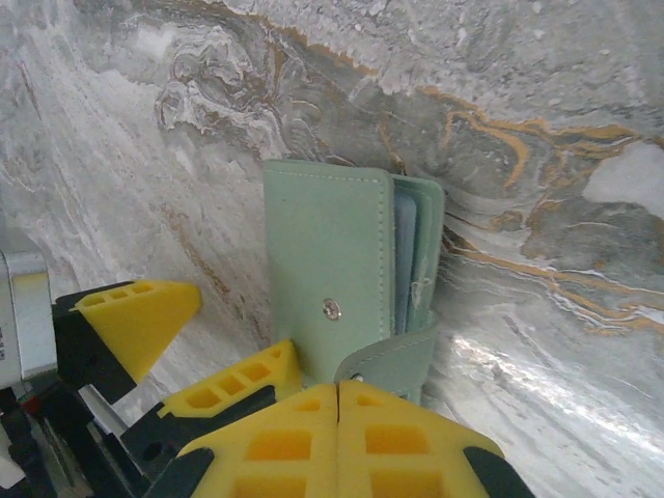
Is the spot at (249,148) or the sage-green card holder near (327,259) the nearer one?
sage-green card holder near (327,259)

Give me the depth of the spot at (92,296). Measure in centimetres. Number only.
21

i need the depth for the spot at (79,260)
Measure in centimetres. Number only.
34

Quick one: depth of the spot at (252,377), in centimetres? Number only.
16

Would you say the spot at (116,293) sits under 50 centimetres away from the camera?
Yes.

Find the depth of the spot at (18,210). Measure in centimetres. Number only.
41

